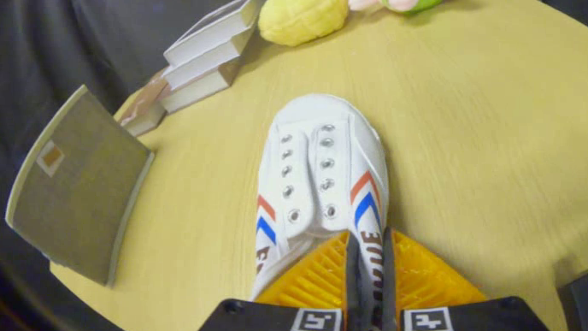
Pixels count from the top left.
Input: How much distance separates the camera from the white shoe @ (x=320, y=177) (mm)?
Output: Close to 185 millimeters.
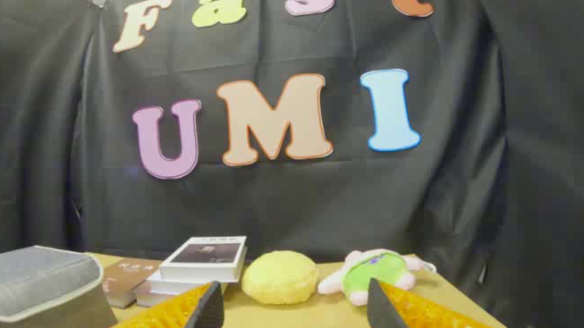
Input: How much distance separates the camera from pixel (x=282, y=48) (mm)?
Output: Close to 1091 millimeters.
